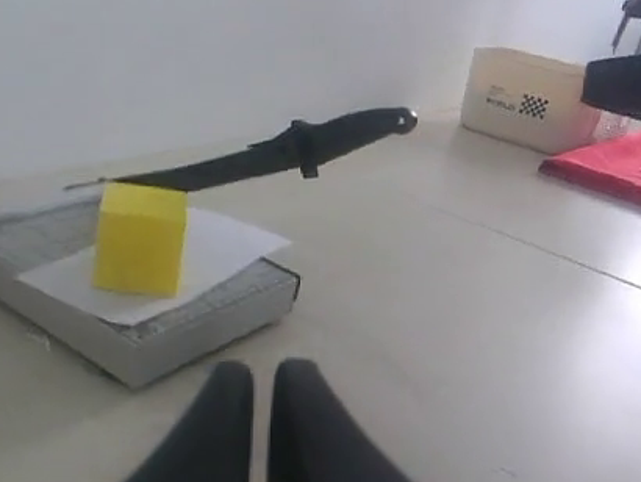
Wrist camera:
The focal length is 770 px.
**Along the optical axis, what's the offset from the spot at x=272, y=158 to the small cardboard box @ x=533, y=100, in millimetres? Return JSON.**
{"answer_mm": 940}

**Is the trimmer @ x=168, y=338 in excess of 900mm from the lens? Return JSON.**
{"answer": false}

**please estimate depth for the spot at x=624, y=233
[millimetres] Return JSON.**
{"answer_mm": 1029}

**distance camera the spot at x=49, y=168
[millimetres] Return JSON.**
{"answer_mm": 842}

